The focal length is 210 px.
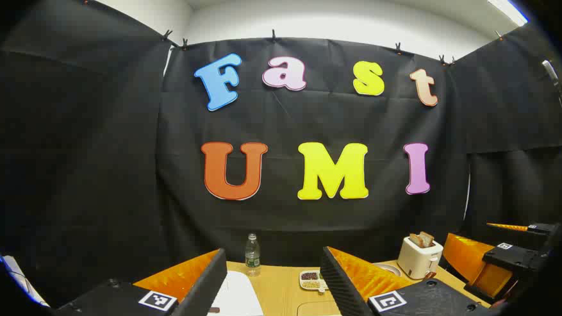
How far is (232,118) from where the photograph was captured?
929 mm

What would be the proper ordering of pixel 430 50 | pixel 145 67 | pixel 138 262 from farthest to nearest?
pixel 430 50
pixel 145 67
pixel 138 262

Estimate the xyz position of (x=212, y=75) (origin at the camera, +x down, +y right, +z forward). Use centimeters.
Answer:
(-48.8, -35.9, 95.0)

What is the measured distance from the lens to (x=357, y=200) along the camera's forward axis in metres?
0.854

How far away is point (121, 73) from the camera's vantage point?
24.87 inches

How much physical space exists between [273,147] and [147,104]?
0.666m

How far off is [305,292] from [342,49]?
1.266 meters

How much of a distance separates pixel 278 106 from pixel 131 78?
738 mm

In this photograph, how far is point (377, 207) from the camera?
845 millimetres

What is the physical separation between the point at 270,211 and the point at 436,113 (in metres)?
1.007

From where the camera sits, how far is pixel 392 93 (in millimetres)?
891

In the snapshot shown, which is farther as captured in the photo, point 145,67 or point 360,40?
point 360,40

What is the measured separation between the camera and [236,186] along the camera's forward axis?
89.2 centimetres

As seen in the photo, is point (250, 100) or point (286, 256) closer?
point (286, 256)

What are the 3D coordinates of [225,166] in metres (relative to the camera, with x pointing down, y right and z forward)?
(0.043, -0.253, 0.905)

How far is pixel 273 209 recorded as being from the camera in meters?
0.862

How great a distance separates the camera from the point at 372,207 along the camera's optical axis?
845 millimetres
